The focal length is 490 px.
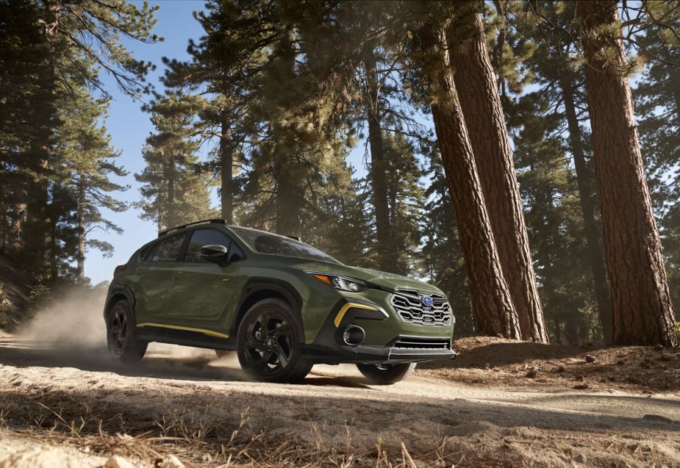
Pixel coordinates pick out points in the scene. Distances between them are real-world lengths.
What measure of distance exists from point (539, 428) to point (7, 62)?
2192 cm

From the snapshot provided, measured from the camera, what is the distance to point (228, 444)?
2.52m

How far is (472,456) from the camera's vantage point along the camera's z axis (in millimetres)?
2475

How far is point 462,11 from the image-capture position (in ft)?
24.0

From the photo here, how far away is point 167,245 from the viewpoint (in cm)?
707

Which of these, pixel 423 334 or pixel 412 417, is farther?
pixel 423 334

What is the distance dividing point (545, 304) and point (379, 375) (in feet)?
89.7

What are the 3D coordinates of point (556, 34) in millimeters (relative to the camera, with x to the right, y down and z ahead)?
(9781, -9016, 22312)

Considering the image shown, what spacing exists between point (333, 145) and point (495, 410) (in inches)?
327

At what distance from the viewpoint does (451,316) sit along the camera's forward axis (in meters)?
5.88

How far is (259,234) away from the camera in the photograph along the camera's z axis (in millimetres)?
6473

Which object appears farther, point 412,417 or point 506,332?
point 506,332

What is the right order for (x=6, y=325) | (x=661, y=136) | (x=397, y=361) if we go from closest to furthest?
(x=397, y=361), (x=6, y=325), (x=661, y=136)

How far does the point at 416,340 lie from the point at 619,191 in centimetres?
642

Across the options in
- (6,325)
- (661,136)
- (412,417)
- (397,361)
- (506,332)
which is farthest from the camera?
(661,136)

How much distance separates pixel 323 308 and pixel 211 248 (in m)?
1.62

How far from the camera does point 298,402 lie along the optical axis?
3572 millimetres

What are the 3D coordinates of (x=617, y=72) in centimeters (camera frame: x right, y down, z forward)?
(490, -286, 871)

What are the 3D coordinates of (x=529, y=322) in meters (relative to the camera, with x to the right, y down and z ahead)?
(3.79, 1.76, 9.86)

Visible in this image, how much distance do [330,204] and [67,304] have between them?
1358cm

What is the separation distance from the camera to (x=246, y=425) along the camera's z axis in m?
2.90

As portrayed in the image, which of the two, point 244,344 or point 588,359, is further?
point 588,359

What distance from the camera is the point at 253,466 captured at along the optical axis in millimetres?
2223
